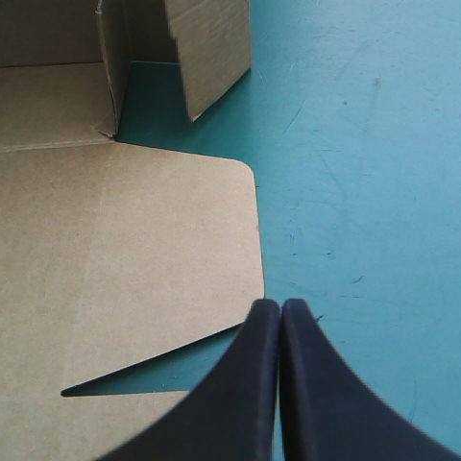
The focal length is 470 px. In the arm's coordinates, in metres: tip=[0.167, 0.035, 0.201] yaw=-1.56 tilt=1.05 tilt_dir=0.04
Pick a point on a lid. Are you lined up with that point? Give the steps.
Lid: pixel (112, 260)
Spot straight below the gripper: (284, 450)
Error right in the image ≈ -0.100 m
Error up in the image ≈ 0.098 m
Image right, in the arm's axes = (cos(yaw), sin(yaw)) = (cos(-1.56), sin(-1.56)) = (0.011, -1.000)
Image up, in the arm's axes = (-sin(yaw), cos(yaw)) = (1.000, 0.011)
Move = error right × image right + error up × image up = -0.100 × (0.011, -1.000) + 0.098 × (1.000, 0.011) = (0.097, 0.101) m
Goal = tip + move = (0.167, 0.035) + (0.097, 0.101) = (0.264, 0.136) m
Distance to move = √(0.097² + 0.101²) = 0.140 m
Lined up (within 0.02 m)? 0.140 ≥ 0.02, so no
